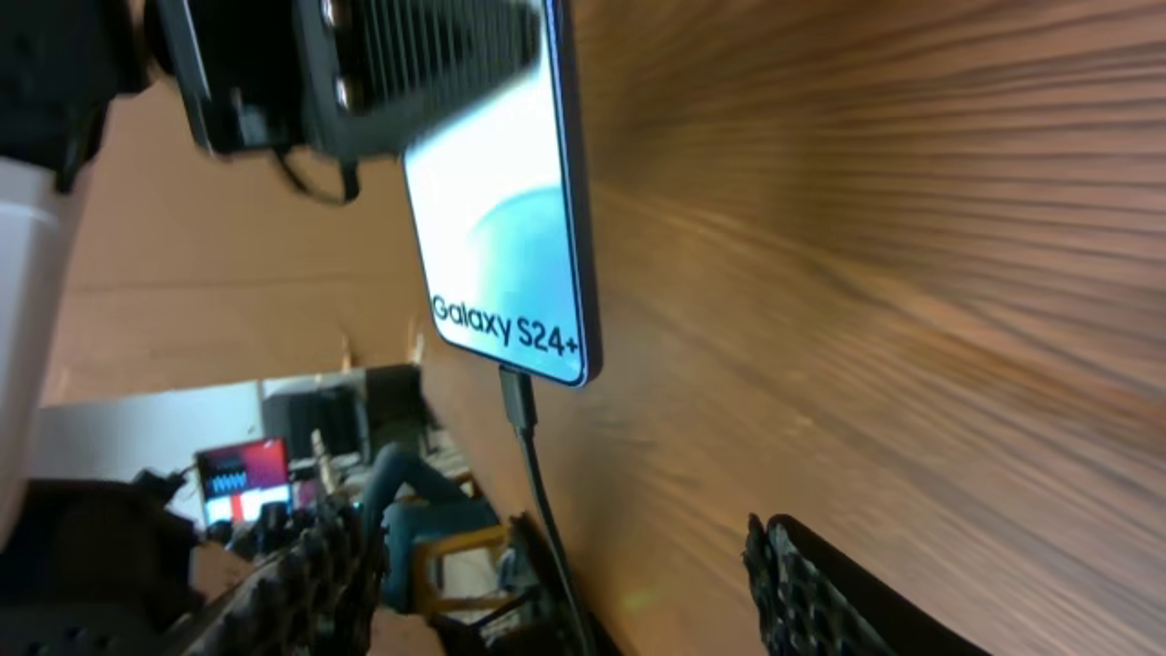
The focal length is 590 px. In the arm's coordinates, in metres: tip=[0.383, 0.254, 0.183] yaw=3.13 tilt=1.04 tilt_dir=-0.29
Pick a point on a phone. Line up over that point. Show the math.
Phone: pixel (496, 170)
Spot straight below the gripper: (1081, 378)
Error right in the picture ≈ -0.074 m
Error up in the picture ≈ 0.063 m
Picture right, in the arm's axes = (cos(yaw), sin(yaw)) = (cos(3.13), sin(3.13)) = (-1.000, 0.012)
Picture up, in the arm's axes = (-sin(yaw), cos(yaw)) = (-0.012, -1.000)
Move = error right × picture right + error up × picture up = -0.074 × (-1.000, 0.012) + 0.063 × (-0.012, -1.000) = (0.073, -0.064) m
Goal = tip + move = (0.383, 0.254) + (0.073, -0.064) = (0.456, 0.190) m
Distance to move = √(0.073² + (-0.064)²) = 0.097 m
Lined up before moving (within 0.02 m)? 0.097 ≥ 0.02, so no
